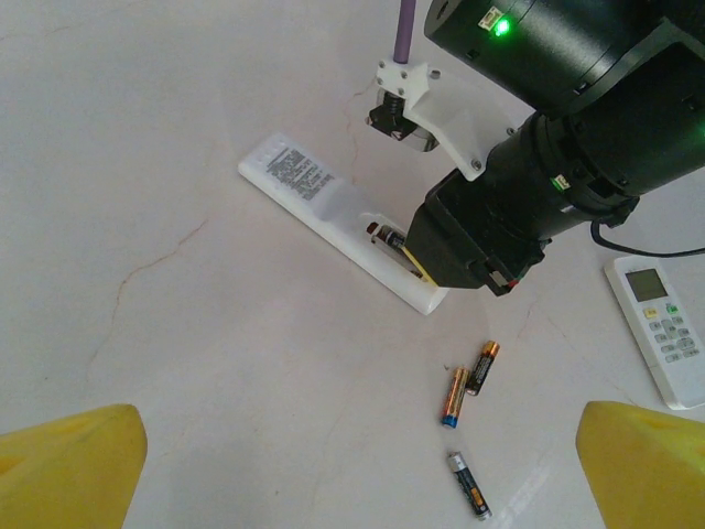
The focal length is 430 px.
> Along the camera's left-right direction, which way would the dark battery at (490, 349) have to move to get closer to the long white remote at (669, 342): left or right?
right
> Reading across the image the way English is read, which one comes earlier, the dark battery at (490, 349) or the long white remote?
the dark battery
